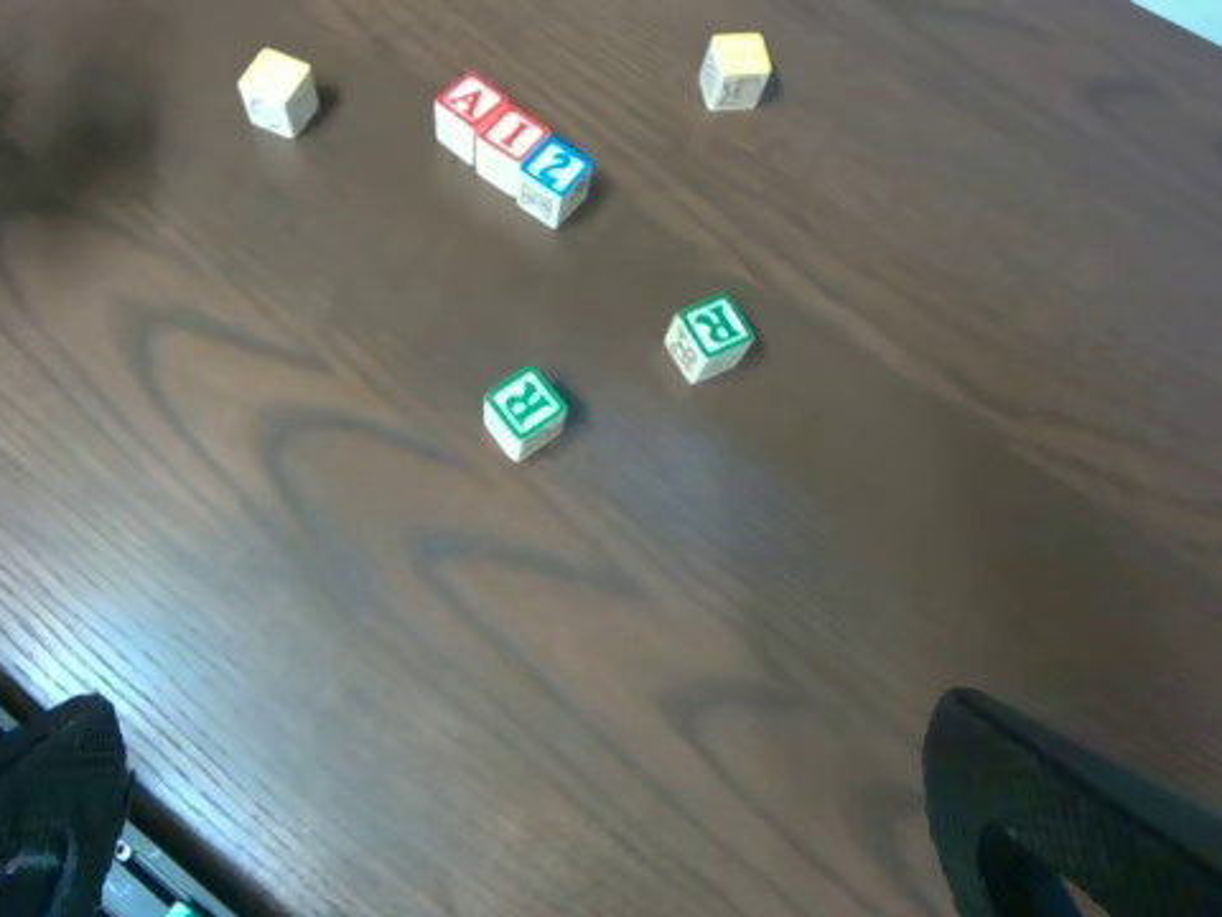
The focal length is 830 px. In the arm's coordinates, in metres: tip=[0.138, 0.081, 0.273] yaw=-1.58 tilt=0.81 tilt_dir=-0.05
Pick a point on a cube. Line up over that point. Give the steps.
Cube: pixel (464, 115)
Spot straight below the gripper: (487, 775)
Offset right in the image ≈ -0.018 m
Offset up in the image ≈ 0.330 m
Image right, in the arm's axes = (cos(yaw), sin(yaw)) = (cos(-1.58), sin(-1.58)) = (-0.009, -1.000)
Image up, in the arm's axes = (-sin(yaw), cos(yaw)) = (1.000, -0.009)
Move = offset right × image right + offset up × image up = -0.018 × (-0.009, -1.000) + 0.330 × (1.000, -0.009) = (0.330, 0.015) m
New position = tip + move = (0.138, 0.081) + (0.330, 0.015) = (0.468, 0.096) m
Distance to move = √(0.330² + 0.015²) = 0.330 m
Lined up already (within 0.02 m)? 0.330 ≥ 0.02, so no
